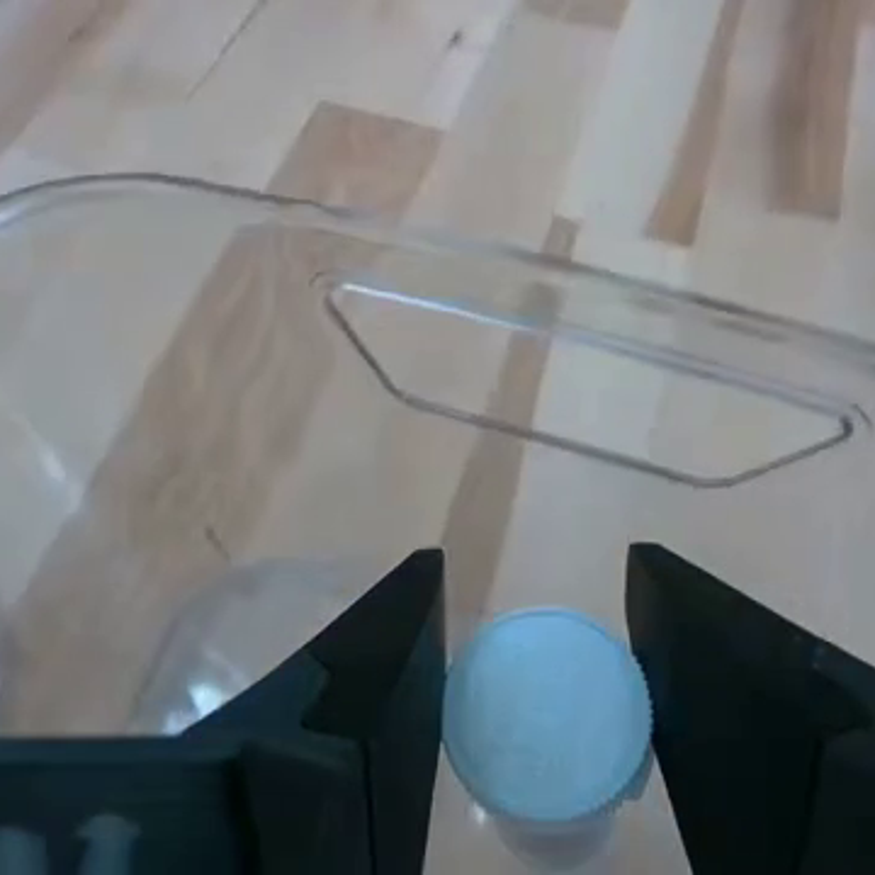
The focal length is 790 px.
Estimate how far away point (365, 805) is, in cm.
6.1
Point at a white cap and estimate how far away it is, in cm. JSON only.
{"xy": [545, 713], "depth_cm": 8.8}
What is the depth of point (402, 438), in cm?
20.7
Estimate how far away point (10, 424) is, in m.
0.20
